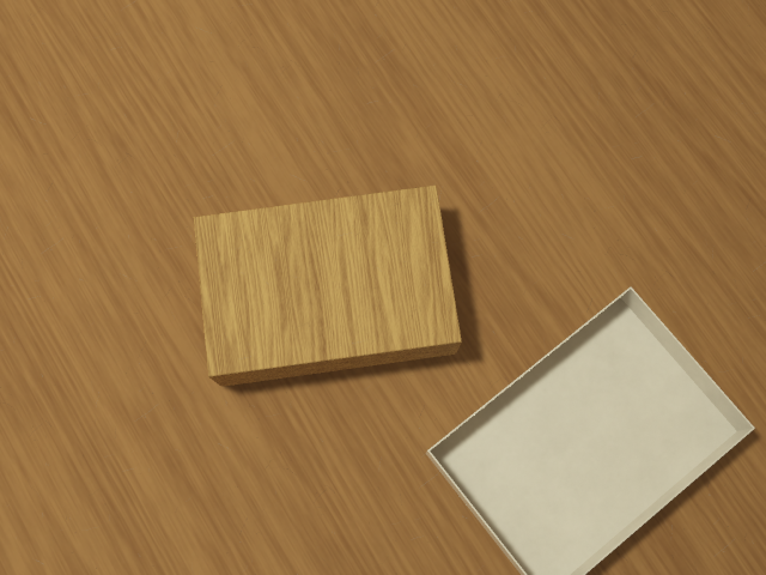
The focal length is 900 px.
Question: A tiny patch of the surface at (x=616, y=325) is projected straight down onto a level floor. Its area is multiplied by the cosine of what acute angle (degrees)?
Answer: 0°

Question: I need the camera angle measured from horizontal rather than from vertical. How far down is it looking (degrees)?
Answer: 76°

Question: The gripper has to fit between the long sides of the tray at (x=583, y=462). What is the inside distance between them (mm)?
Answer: 177 millimetres

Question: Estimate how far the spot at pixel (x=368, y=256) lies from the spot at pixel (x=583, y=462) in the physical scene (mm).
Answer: 300 millimetres

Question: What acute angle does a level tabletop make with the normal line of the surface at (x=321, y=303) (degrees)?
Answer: 90°

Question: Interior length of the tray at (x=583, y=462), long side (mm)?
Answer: 261 millimetres

